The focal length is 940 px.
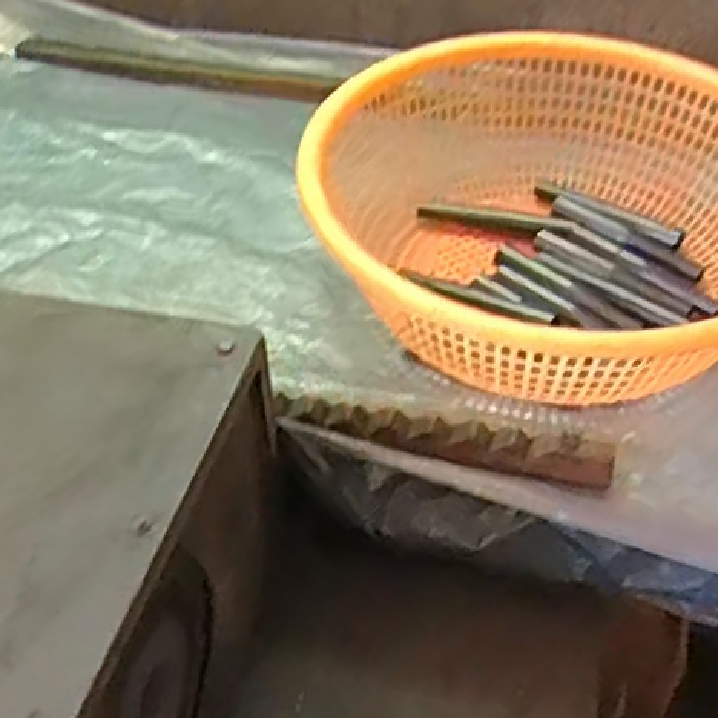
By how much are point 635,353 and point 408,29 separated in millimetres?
590

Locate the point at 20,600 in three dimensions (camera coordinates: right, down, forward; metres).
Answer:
(-0.169, 0.122, 0.474)

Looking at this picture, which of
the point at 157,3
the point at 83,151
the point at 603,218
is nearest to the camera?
the point at 603,218

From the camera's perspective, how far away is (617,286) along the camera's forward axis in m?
0.779

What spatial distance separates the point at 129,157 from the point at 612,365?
53.3 centimetres

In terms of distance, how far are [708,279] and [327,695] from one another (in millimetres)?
477

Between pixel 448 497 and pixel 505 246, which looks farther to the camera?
pixel 505 246

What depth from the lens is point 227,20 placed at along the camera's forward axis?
3.611ft

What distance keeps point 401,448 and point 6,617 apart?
28.9 centimetres

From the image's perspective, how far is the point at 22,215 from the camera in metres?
0.869

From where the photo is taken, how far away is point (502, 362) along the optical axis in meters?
0.639

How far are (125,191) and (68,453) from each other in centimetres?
40.8

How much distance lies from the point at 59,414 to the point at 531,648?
358mm

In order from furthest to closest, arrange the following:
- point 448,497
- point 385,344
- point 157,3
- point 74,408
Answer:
point 157,3, point 385,344, point 448,497, point 74,408

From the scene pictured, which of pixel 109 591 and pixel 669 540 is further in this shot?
pixel 669 540

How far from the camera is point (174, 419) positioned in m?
0.566

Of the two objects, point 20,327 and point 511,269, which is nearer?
point 20,327

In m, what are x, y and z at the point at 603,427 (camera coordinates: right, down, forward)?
(0.183, 0.051, 0.694)

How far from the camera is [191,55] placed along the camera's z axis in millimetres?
1086

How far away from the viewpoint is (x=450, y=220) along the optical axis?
853 millimetres

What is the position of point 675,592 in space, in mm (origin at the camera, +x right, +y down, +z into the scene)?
(221, 163, 634)

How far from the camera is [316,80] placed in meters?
1.046

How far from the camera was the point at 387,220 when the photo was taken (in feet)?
2.719
